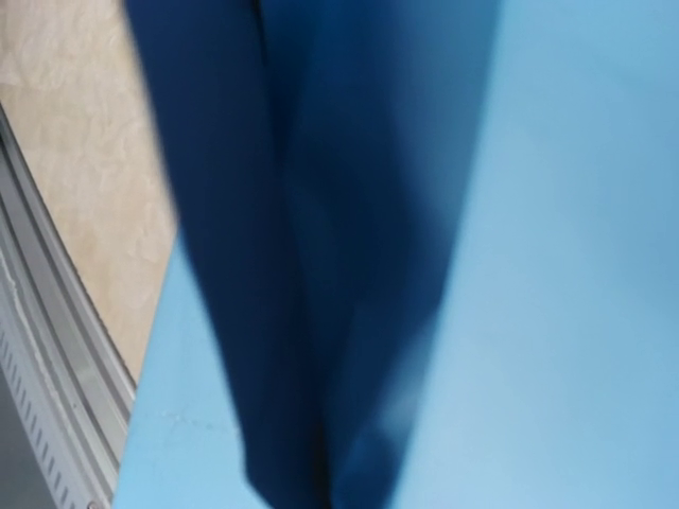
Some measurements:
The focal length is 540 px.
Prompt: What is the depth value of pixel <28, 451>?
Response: ~12.2 inches

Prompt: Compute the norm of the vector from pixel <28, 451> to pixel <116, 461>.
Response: ~4.6 inches

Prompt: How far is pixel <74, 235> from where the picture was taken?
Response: ~10.8 inches

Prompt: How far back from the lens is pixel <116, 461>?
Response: ~9.5 inches

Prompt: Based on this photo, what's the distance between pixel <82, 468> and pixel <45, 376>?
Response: ~2.4 inches

